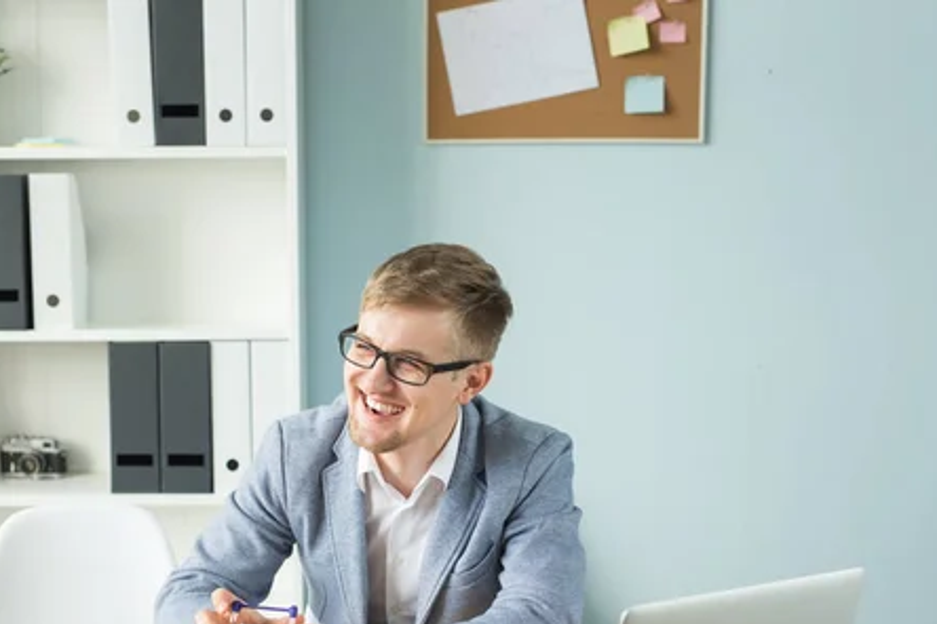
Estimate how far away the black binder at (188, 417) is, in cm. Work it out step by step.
Edges: (184, 342), (186, 493)
True size ≈ 30.7 cm
Size in the image = sqrt((186 - 184)^2 + (493 - 342)^2) = 151 px
Focal length ≈ 1450 px
Depth = focal length * true size / size in the image = 1450 * 30.7 / 151 = 294.8 cm
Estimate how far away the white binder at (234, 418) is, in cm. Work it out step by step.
Edges: (223, 341), (226, 494)
True size ≈ 31.2 cm
Size in the image = sqrt((226 - 223)^2 + (494 - 341)^2) = 153 px
Depth = focal length * true size / size in the image = 1450 * 31.2 / 153 = 295.7 cm
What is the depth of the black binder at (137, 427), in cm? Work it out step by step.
Edges: (133, 342), (136, 493)
True size ≈ 30.7 cm
Size in the image = sqrt((136 - 133)^2 + (493 - 342)^2) = 151 px
Depth = focal length * true size / size in the image = 1450 * 30.7 / 151 = 294.8 cm
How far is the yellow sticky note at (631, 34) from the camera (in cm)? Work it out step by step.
Edges: (607, 38), (649, 31)
True size ≈ 9.1 cm
Size in the image = sqrt((649 - 607)^2 + (38 - 31)^2) = 43 px
Depth = focal length * true size / size in the image = 1450 * 9.1 / 43 = 306.9 cm
